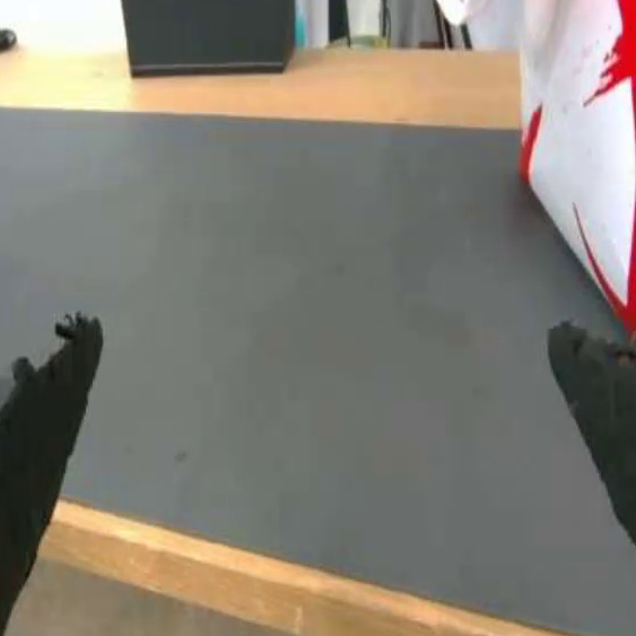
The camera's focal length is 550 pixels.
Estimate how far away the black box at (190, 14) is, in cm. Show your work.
Actual size ≈ 21.0 cm
Edges: (125, 18), (294, 10)
Size in pixels = sqrt((294 - 125)^2 + (18 - 10)^2) = 169 px
Depth = focal length * actual size / size in pixels = 550 * 21.0 / 169 = 68.3 cm
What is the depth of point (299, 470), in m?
0.243
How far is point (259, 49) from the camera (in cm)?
67.7
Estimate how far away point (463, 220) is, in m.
0.391
